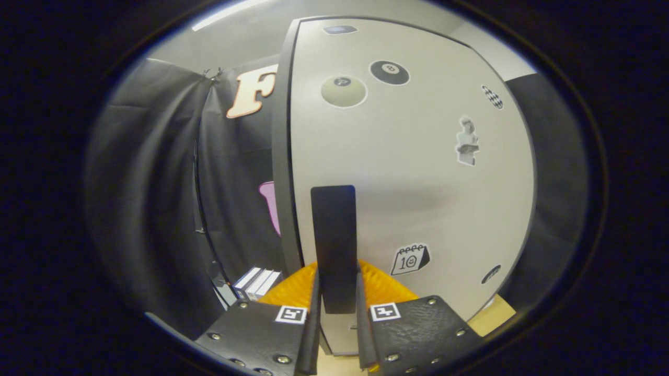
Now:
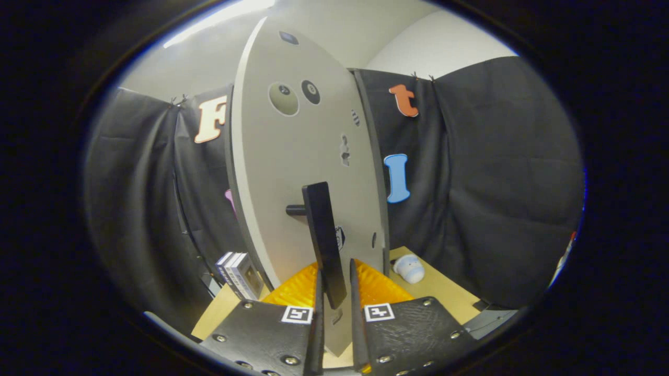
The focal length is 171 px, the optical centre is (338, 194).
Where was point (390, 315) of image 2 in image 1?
on the gripper
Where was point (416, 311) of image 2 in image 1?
on the gripper
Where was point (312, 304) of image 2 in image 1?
on the gripper
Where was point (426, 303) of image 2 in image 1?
on the gripper
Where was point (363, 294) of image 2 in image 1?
on the gripper
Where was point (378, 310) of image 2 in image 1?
on the gripper
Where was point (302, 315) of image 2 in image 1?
on the gripper
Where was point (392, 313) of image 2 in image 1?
on the gripper
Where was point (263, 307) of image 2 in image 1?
on the gripper
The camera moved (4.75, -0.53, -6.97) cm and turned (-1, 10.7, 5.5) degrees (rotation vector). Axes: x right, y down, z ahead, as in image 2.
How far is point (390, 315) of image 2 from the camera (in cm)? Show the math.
Match in image 1: it moves with the camera, so can't triangulate
Depth by eye ≈ 5.9 cm
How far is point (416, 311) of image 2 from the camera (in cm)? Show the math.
Match in image 1: it moves with the camera, so can't triangulate
Depth by eye ≈ 5.8 cm
